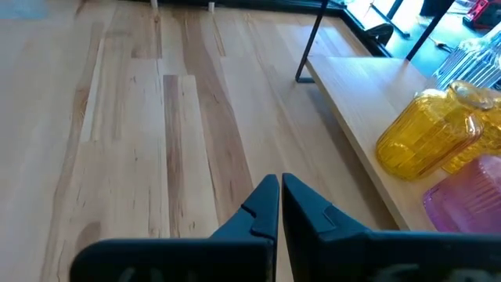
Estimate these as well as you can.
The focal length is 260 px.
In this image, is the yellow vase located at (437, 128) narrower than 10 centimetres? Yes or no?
Yes
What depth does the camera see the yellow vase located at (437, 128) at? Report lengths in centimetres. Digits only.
21.7
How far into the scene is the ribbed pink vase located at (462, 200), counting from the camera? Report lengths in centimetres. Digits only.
21.4
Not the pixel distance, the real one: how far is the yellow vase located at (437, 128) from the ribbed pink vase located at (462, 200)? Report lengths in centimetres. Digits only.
6.5
